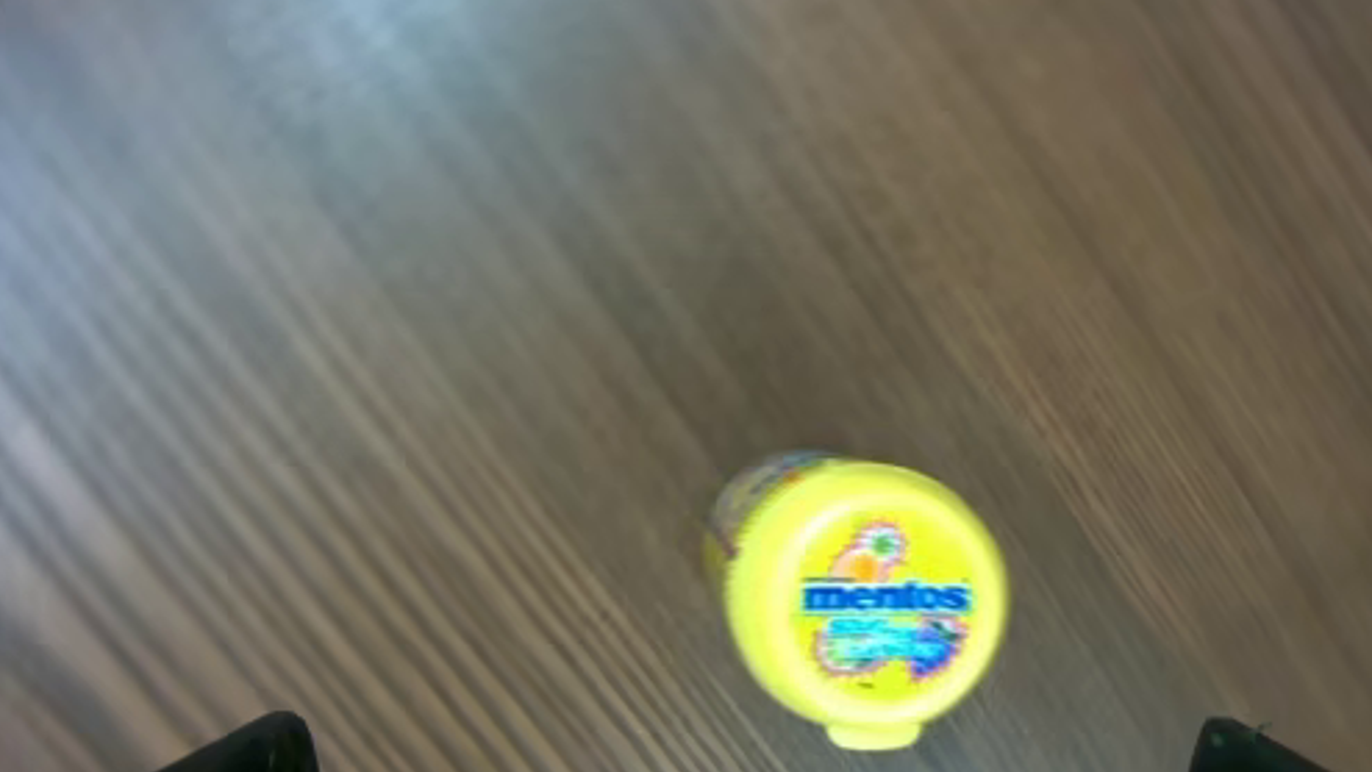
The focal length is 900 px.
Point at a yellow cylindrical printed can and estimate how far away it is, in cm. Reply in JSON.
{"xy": [851, 554], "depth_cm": 17.8}
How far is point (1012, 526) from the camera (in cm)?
28.2
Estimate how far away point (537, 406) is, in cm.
26.1
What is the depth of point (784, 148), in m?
0.27
